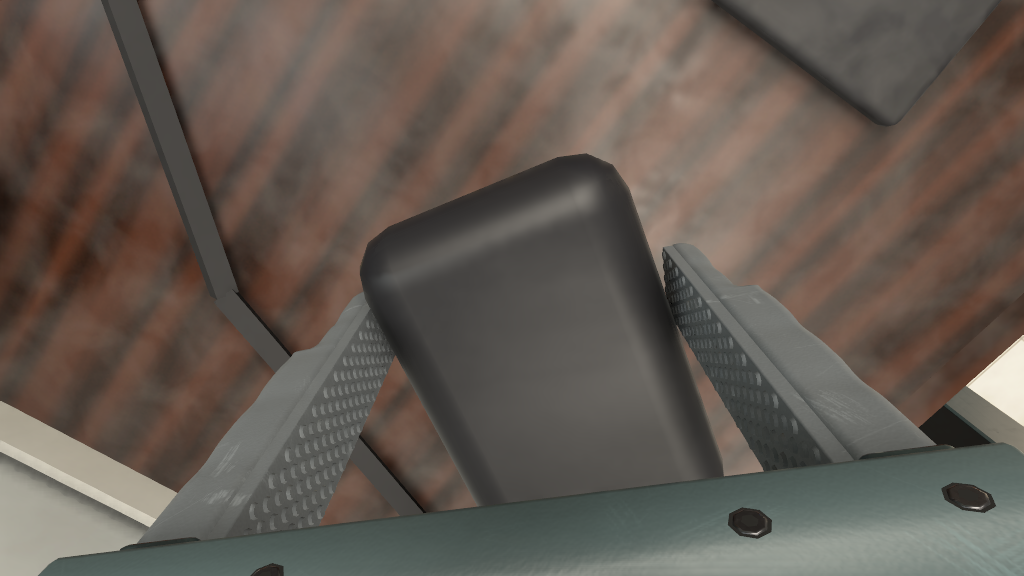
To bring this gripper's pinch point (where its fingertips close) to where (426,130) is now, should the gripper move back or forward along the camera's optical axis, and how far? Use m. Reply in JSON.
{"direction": "forward", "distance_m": 0.198}

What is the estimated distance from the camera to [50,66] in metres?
0.40

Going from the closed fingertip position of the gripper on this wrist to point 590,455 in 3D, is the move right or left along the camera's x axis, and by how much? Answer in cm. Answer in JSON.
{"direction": "right", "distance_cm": 2.1}

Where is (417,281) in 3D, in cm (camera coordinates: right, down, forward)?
(-2.8, -0.2, 17.2)

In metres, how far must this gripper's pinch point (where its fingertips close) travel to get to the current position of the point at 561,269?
0.04

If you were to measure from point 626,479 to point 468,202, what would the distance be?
0.10 meters

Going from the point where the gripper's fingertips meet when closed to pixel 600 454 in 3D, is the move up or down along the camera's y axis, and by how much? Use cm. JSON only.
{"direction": "down", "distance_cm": 5.1}

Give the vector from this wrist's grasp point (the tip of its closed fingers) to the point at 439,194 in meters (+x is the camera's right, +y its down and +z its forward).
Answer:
(-0.057, -0.071, 0.213)

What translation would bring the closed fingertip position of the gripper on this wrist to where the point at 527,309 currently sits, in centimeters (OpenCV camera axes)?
(0.0, 0.2, -3.4)

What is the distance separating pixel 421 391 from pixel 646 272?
0.08 meters

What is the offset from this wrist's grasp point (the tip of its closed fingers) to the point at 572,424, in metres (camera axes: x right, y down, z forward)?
(0.015, 0.040, -0.020)

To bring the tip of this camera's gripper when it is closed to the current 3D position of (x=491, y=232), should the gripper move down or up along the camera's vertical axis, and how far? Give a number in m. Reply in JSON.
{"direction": "up", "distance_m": 0.020}

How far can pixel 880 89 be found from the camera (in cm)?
37.2

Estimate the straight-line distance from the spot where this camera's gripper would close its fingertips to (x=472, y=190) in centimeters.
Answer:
22.7

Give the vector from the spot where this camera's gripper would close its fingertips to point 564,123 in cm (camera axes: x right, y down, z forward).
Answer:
(3.1, -11.7, 19.5)

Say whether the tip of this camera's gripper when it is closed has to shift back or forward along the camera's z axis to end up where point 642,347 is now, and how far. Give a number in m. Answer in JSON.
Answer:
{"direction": "back", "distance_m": 0.029}

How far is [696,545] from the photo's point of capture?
0.07 meters

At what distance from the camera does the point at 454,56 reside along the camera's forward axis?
0.39m

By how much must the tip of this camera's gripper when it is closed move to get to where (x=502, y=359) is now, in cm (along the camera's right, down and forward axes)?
(-0.8, 1.8, -2.8)

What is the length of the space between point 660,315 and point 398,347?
0.08 m
